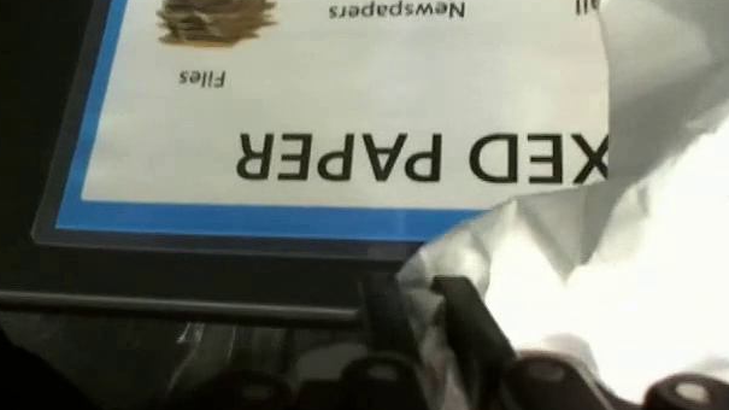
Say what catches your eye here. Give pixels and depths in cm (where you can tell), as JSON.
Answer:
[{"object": "blue-and-white MIXED PAPER label", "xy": [384, 85], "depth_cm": 30.2}, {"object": "crumpled white paper scrap", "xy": [685, 277]}]

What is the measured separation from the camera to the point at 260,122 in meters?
0.301

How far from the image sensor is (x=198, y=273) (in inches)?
11.00

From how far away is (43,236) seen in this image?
290mm

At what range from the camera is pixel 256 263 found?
0.914 ft

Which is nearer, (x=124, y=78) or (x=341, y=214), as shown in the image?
(x=341, y=214)

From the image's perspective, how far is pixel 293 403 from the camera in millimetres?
118

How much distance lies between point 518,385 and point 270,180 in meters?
0.177

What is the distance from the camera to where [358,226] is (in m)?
0.281

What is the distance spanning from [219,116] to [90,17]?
0.073 m

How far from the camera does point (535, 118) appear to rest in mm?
291

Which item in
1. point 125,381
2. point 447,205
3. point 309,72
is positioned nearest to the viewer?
point 447,205

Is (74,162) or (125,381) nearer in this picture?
(74,162)

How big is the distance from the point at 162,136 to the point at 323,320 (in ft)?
0.289

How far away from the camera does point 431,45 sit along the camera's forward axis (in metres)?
0.307

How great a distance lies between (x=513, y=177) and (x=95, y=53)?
15.9 cm

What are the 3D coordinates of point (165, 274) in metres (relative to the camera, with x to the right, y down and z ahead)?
(-0.064, 0.022, 0.280)

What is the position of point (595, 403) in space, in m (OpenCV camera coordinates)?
(0.029, 0.026, 0.119)
